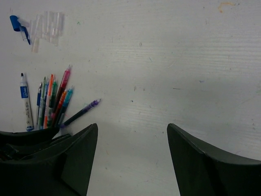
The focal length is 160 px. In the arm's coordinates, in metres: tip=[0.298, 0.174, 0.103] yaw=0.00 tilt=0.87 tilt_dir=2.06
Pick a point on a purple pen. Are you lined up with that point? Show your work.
Purple pen: at (79, 112)
Going straight down, the gripper lands at: (163, 105)
Offset right in the image ≈ -0.166 m
Offset up in the image ≈ -0.025 m
Image right, in the arm's axes = (cos(yaw), sin(yaw)) = (cos(0.00), sin(0.00)) = (1.000, 0.000)
Image up, in the arm's axes = (-sin(yaw), cos(yaw)) = (0.000, 1.000)
Move = offset right × image right + offset up × image up = -0.166 × (1.000, 0.000) + (-0.025) × (0.000, 1.000) = (-0.166, -0.025) m
Target = tip + move = (0.298, 0.174) + (-0.166, -0.025) = (0.132, 0.149) m
Distance to move = √((-0.166)² + (-0.025)²) = 0.168 m
Lined up (within 0.02 m)? 0.168 ≥ 0.02, so no
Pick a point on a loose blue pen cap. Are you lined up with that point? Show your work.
Loose blue pen cap: at (15, 23)
Going straight down, the gripper lands at: (163, 105)
Offset right in the image ≈ -0.338 m
Offset up in the image ≈ 0.162 m
Image right, in the arm's axes = (cos(yaw), sin(yaw)) = (cos(0.00), sin(0.00)) = (1.000, 0.000)
Image up, in the arm's axes = (-sin(yaw), cos(yaw)) = (0.000, 1.000)
Move = offset right × image right + offset up × image up = -0.338 × (1.000, 0.000) + 0.162 × (0.000, 1.000) = (-0.338, 0.162) m
Target = tip + move = (0.298, 0.174) + (-0.338, 0.162) = (-0.040, 0.336) m
Distance to move = √((-0.338)² + 0.162²) = 0.375 m
Lined up (within 0.02 m)? 0.375 ≥ 0.02, so no
